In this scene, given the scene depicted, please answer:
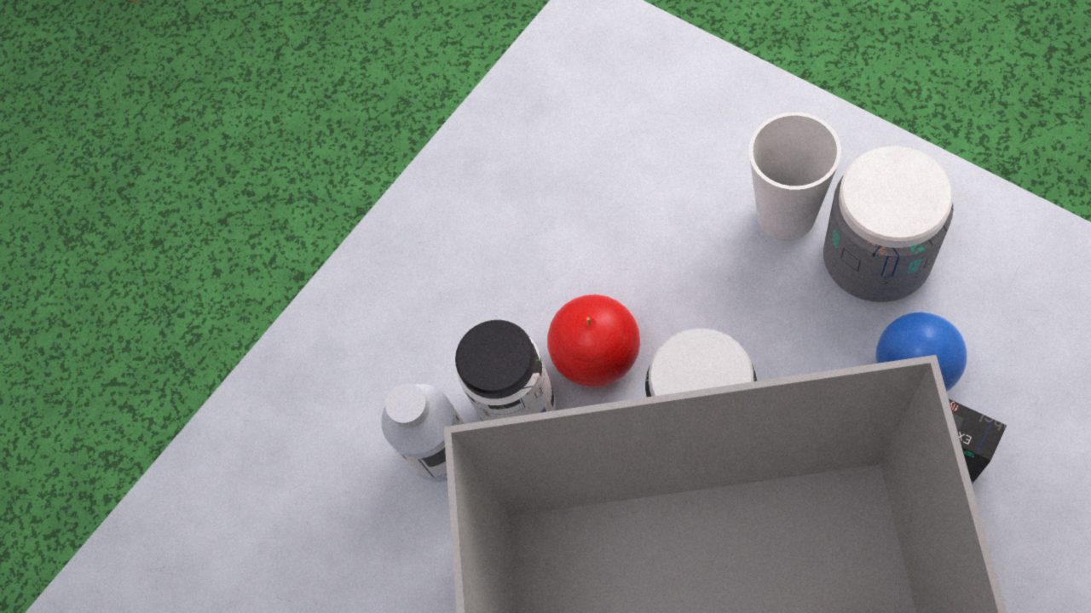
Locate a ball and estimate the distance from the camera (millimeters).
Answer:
(923, 342), 830 millimeters

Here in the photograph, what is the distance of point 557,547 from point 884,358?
289 millimetres

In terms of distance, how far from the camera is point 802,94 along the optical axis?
100.9 centimetres

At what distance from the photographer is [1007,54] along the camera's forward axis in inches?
66.72

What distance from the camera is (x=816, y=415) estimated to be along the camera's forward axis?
0.734m

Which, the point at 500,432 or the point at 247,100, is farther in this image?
the point at 247,100

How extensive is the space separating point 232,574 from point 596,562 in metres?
0.293

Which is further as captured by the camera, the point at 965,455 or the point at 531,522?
the point at 531,522

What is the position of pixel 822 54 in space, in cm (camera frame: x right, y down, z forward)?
(43.0, -39.3, 173.9)

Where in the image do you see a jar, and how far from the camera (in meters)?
[887, 223], 0.826 meters

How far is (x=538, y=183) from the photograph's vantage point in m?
1.008

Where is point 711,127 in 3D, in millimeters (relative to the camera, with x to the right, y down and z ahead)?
(149, -162, 1008)

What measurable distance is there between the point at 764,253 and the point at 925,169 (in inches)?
6.27

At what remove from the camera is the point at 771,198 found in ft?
2.895

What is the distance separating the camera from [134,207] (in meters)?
1.795

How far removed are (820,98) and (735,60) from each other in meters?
0.087

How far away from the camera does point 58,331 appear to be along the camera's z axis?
1719 millimetres

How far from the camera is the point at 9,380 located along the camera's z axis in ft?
5.564

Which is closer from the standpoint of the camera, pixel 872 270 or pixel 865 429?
pixel 865 429
